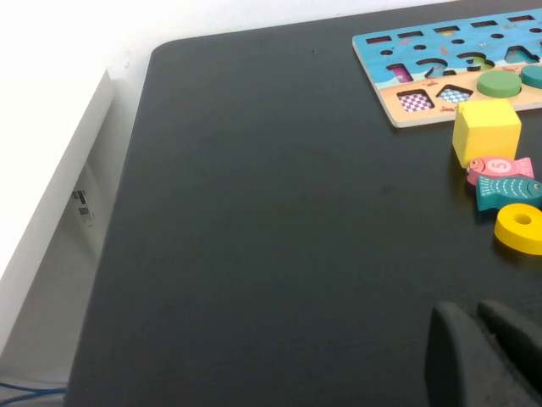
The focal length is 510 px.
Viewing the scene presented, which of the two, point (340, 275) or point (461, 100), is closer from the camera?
point (340, 275)

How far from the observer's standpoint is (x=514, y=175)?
35.2 cm

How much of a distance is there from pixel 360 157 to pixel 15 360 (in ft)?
2.35

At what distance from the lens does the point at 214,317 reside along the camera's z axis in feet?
0.97

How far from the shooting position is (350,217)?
35.5cm

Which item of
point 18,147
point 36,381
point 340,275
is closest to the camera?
point 340,275

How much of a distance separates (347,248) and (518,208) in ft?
0.36

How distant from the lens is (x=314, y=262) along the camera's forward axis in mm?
324

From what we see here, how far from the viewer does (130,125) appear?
0.69m

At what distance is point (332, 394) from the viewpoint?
0.25 m

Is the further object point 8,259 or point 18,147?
point 18,147

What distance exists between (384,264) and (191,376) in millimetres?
132

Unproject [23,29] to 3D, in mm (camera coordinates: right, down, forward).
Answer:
(-288, -207, 598)

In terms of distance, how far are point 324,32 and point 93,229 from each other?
420 mm

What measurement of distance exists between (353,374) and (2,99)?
20.51 inches

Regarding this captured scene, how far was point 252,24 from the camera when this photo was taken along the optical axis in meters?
0.63

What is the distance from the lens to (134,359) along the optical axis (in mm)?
279

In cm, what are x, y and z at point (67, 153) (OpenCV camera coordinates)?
(-19.6, -5.3, 49.4)

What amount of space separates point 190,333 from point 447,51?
39.5cm

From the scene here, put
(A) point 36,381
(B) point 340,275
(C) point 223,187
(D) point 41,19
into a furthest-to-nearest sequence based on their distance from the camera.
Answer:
(A) point 36,381 → (D) point 41,19 → (C) point 223,187 → (B) point 340,275

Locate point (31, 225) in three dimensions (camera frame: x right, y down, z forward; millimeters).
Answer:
(-190, 14, 409)

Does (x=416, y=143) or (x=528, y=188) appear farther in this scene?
(x=416, y=143)

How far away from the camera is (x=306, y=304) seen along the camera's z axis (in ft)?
0.98
